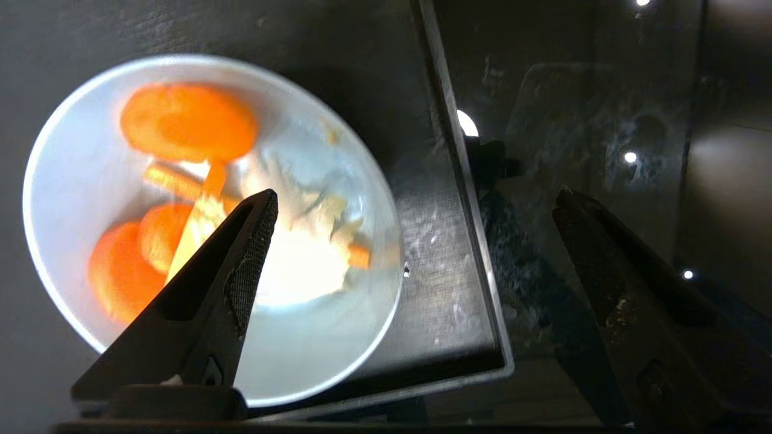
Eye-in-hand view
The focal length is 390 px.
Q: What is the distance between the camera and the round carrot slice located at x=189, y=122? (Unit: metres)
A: 0.129
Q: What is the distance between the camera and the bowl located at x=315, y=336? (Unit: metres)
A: 0.152
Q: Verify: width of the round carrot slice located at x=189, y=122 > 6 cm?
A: No
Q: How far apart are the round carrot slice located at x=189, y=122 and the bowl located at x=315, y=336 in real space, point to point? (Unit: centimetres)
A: 9.0
